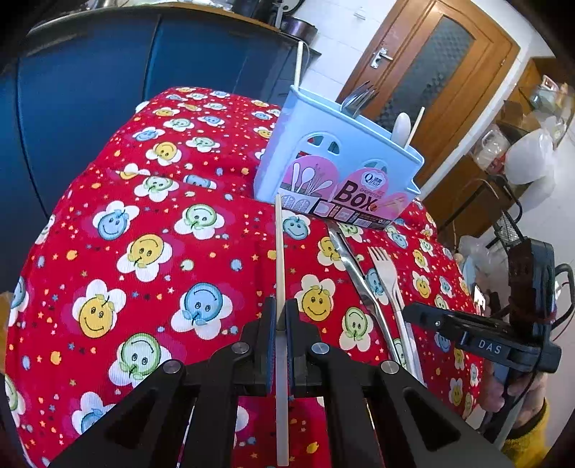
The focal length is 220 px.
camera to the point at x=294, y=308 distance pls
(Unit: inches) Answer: 4.5 in
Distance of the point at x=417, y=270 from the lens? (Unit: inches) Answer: 9.9 in
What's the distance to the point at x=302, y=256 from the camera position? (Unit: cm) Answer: 19.0 cm
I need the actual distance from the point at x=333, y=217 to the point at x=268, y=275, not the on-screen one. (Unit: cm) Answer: 11.7 cm
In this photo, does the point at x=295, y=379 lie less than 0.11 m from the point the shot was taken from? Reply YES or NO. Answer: YES
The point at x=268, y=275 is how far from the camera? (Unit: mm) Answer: 167 mm
